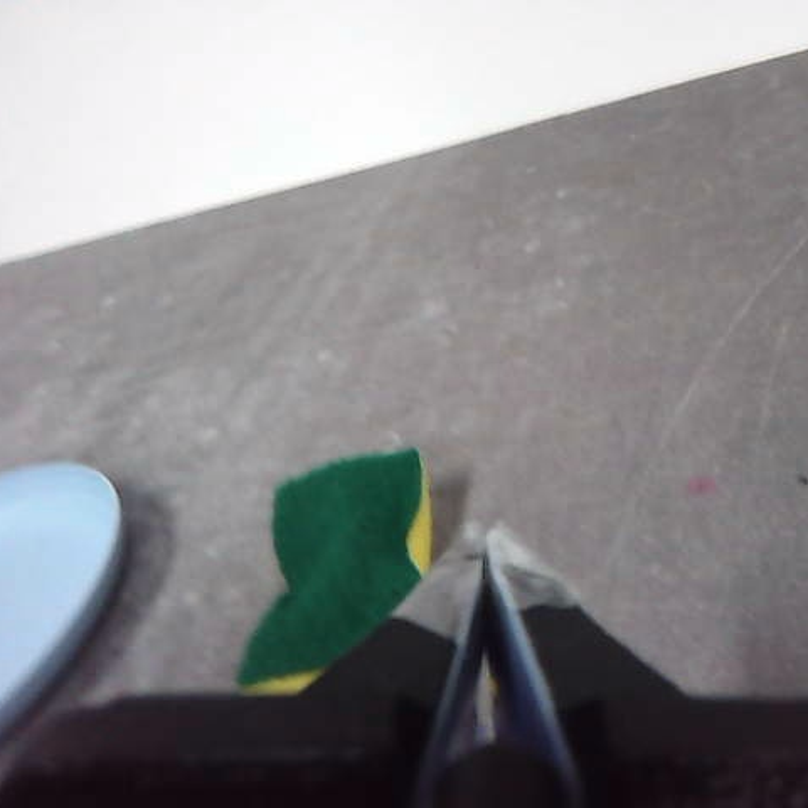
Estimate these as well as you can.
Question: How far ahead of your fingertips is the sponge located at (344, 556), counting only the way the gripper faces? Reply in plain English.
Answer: Ignoring sideways offset, the sponge located at (344, 556) is ahead of the fingertips along the tool axis by 12.6cm.

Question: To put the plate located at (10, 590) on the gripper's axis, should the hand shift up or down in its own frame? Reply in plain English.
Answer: For pointing at the plate located at (10, 590), the required vertical shift in the gripper frame is down.

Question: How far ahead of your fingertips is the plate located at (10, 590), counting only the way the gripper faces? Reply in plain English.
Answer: Ignoring sideways offset, the plate located at (10, 590) is ahead of the fingertips along the tool axis by 20.3cm.

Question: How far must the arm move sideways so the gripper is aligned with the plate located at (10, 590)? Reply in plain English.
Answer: Measured left/right from the fingertips, the plate located at (10, 590) sits 23.5cm to the left.

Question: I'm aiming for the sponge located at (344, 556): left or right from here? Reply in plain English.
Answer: To center on the sponge located at (344, 556), the arm must translate left.

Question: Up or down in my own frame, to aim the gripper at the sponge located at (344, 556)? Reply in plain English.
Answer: For pointing at the sponge located at (344, 556), the required vertical shift in the tool frame is down.

